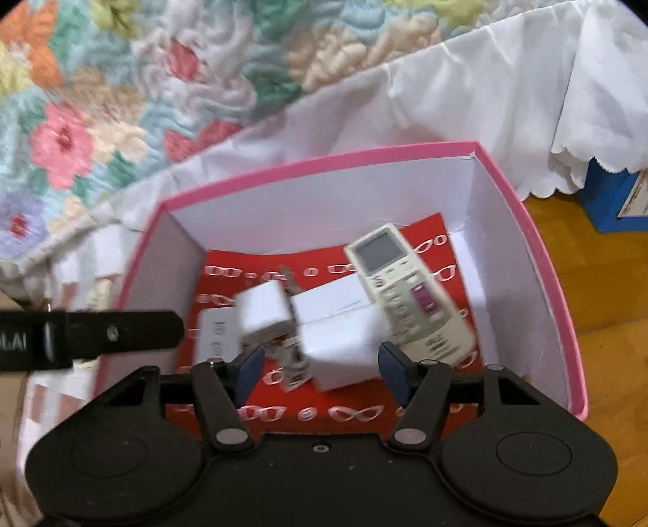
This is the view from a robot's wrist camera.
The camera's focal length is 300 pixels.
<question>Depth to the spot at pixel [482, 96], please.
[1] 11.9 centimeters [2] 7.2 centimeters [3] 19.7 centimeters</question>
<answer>3</answer>
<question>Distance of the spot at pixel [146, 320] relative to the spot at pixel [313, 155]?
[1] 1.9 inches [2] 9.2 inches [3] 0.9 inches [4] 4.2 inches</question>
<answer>2</answer>
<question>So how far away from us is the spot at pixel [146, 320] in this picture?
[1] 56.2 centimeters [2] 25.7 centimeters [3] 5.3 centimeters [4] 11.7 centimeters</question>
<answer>4</answer>
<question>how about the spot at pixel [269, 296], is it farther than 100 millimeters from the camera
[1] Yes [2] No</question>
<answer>1</answer>
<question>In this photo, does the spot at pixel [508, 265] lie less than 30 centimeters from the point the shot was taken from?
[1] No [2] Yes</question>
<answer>2</answer>
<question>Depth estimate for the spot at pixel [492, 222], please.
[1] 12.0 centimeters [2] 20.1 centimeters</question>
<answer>2</answer>
